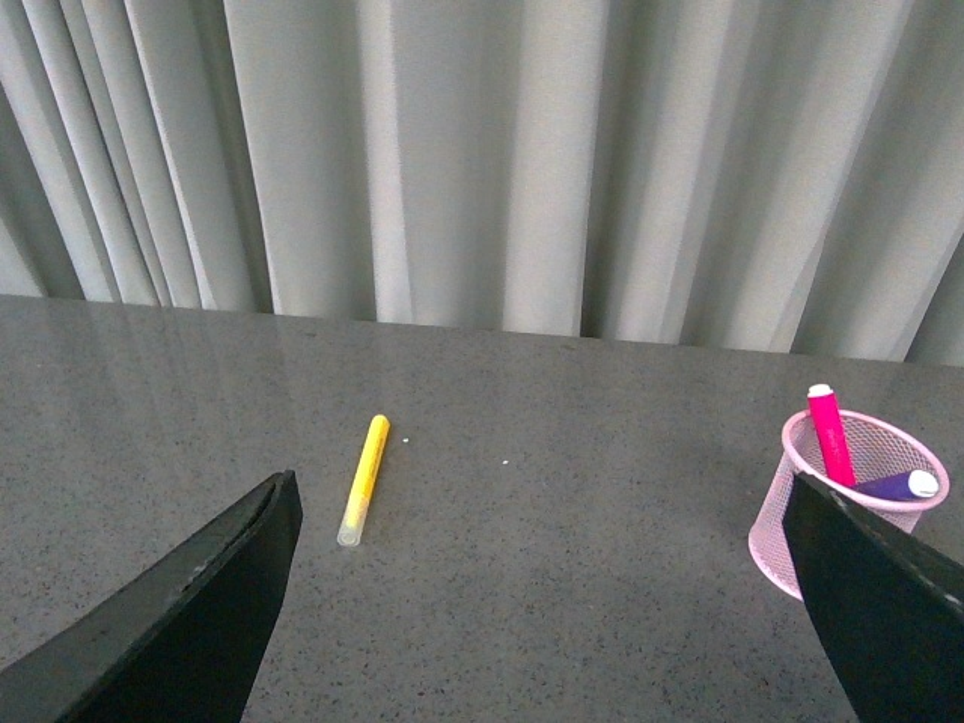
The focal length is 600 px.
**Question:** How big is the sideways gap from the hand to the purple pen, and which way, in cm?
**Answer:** right: 23.5

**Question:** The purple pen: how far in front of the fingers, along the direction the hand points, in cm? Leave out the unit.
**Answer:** 18.0

